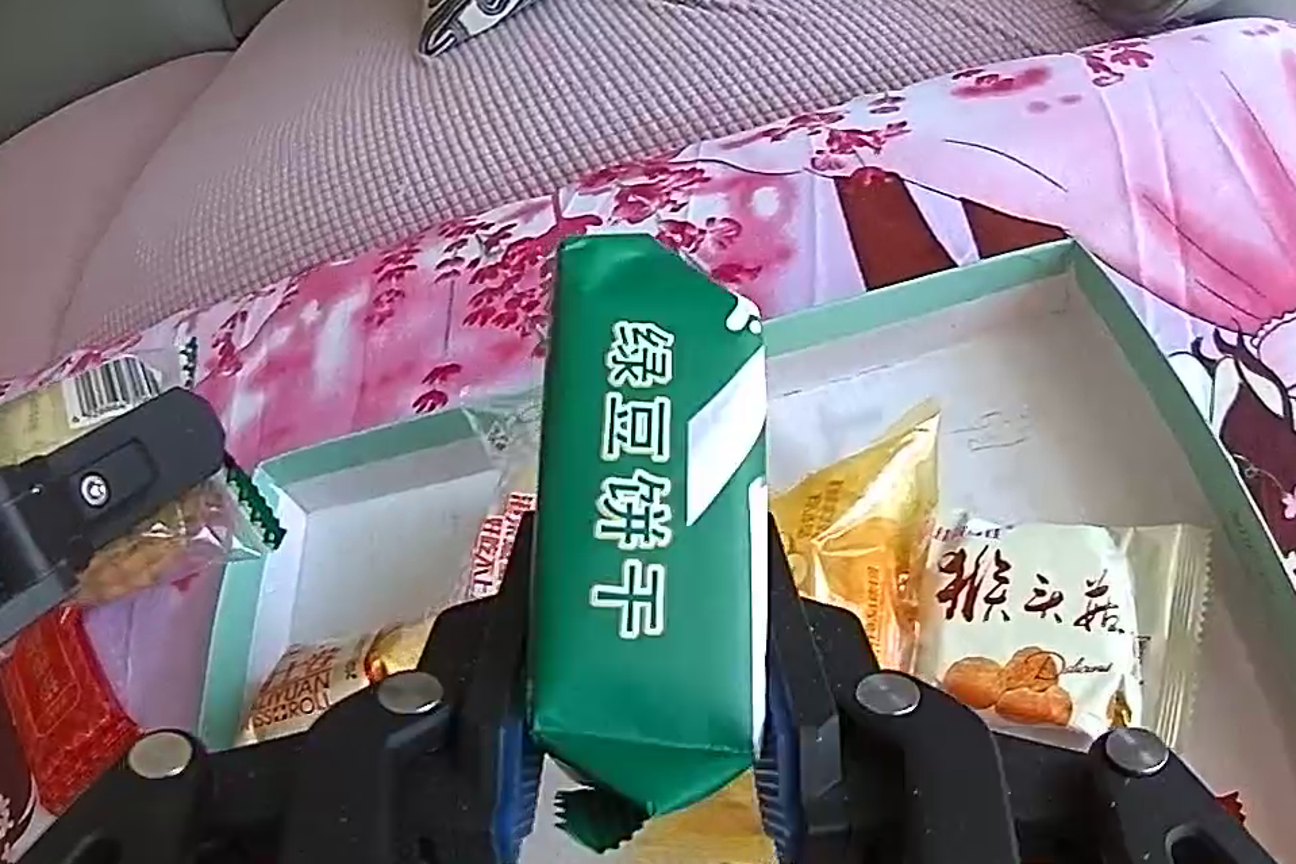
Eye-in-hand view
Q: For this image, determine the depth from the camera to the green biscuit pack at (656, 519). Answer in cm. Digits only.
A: 8.9
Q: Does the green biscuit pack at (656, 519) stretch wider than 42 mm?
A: Nope
